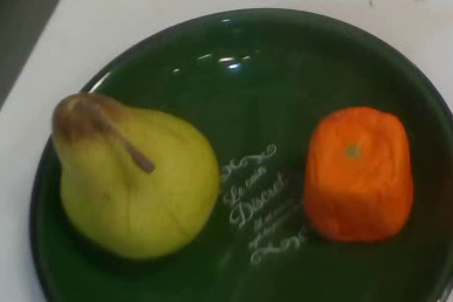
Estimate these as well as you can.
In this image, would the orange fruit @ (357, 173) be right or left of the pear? right
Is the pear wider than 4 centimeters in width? yes
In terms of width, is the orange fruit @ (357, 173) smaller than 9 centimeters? yes
